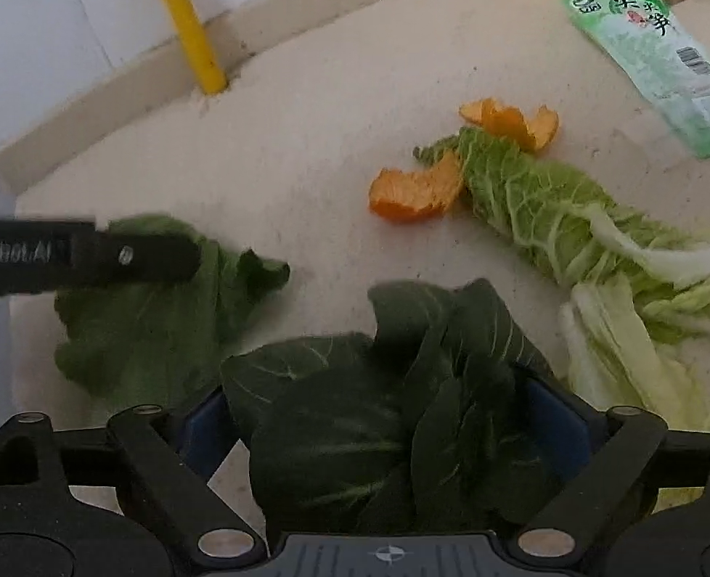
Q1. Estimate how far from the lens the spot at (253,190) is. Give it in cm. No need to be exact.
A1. 29 centimeters

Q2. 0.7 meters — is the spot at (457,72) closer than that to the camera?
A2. Yes

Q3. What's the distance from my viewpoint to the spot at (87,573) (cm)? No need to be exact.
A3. 5 centimeters

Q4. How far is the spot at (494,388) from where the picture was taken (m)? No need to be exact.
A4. 0.12 meters

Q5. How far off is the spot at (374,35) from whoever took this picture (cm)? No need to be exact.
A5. 38 centimeters

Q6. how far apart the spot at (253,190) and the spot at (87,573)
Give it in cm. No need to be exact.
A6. 25 centimeters

